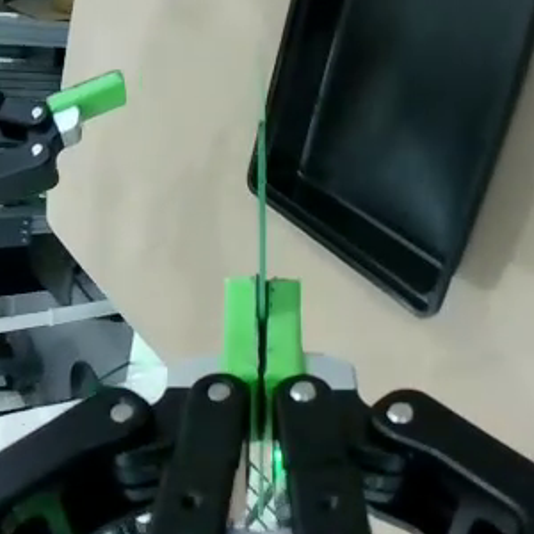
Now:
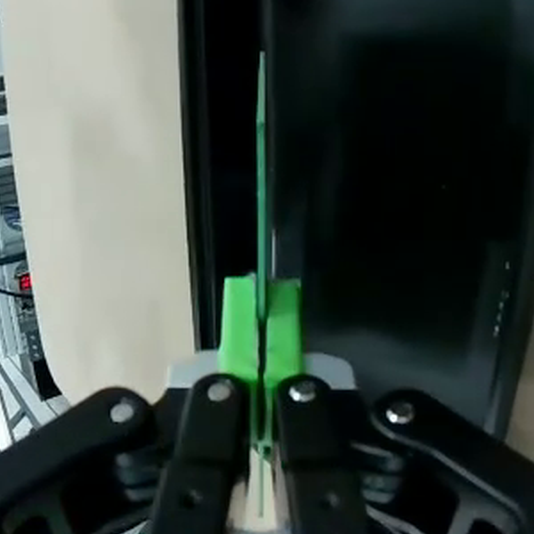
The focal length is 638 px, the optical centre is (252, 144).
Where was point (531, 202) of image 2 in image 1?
[523, 27]
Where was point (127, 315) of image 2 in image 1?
[163, 146]
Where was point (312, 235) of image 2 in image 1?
[362, 68]
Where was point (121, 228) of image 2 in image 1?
[183, 70]
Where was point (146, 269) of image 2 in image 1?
[198, 103]
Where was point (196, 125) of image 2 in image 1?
out of view
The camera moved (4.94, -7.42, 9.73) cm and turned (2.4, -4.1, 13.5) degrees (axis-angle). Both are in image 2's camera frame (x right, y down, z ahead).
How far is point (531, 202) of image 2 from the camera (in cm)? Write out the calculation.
In image 1: (523, 27)
Lens distortion: too large to triangulate
Estimated depth ≈ 12.9 cm
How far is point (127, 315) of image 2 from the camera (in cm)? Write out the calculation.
In image 1: (163, 146)
Lens distortion: too large to triangulate
Estimated depth ≈ 38.4 cm
